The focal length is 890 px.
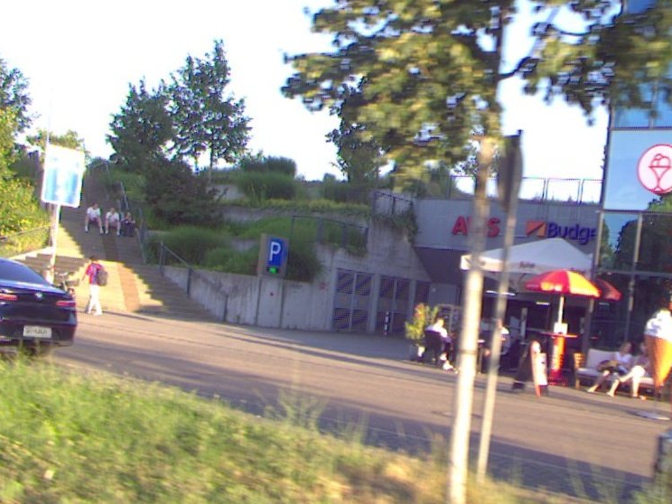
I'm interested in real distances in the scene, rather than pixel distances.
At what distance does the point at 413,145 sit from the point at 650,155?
43.2ft

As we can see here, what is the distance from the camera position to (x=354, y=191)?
37674 millimetres

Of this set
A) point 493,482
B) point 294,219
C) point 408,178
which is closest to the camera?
point 408,178

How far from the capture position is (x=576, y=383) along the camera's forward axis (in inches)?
723

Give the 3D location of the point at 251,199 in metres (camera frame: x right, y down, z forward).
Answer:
(-3.49, -2.13, 38.87)

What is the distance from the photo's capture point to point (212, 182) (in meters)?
44.5

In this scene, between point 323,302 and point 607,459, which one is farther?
point 323,302

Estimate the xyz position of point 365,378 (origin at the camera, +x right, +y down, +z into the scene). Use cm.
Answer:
(58, 233, 1691)

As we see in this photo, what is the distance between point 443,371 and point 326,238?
47.9ft

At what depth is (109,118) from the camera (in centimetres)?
5287

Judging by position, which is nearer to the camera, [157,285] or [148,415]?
[148,415]

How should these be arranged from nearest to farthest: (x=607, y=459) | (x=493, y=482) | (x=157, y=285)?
(x=493, y=482) → (x=607, y=459) → (x=157, y=285)

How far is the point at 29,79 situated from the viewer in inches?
1684

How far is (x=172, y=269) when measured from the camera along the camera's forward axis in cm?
3288

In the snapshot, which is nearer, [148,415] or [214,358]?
[148,415]

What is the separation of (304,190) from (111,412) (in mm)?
30070

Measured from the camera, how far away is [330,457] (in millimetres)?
7373

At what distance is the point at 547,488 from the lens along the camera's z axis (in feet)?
26.8

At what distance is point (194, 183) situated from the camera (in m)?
37.9

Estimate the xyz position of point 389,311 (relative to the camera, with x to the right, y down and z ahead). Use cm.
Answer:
(224, 233, 3618)

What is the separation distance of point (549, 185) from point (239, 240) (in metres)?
12.0

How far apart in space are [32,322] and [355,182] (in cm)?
2658

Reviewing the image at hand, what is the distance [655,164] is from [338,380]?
26.6 feet
